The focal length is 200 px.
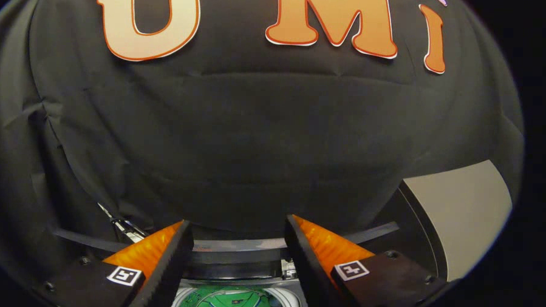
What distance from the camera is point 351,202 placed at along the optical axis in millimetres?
705

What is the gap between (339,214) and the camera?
74.2 centimetres

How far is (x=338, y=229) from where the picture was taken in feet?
2.67

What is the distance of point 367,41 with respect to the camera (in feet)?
1.22

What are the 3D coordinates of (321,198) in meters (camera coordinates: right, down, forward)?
(0.177, 0.181, 0.668)

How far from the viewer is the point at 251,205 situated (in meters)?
0.65

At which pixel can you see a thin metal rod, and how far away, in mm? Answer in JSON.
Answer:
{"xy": [119, 224], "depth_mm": 588}

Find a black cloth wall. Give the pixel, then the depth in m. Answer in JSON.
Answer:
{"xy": [231, 133], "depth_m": 0.492}

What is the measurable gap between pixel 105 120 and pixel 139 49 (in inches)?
11.07

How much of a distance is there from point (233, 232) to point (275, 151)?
464mm

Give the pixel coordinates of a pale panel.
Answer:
(456, 212)

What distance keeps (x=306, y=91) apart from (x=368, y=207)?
2.064 feet

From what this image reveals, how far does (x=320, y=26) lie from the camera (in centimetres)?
34.5

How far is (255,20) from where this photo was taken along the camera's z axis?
1.068ft

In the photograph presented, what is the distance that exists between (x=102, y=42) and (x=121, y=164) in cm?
46.8

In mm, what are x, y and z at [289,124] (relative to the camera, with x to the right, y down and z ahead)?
(43, -83, 495)

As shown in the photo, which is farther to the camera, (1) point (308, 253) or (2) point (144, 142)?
(2) point (144, 142)

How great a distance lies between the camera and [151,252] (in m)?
0.09

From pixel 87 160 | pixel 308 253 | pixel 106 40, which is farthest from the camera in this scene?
pixel 87 160

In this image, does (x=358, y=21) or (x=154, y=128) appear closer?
(x=358, y=21)

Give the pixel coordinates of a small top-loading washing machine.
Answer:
(231,270)
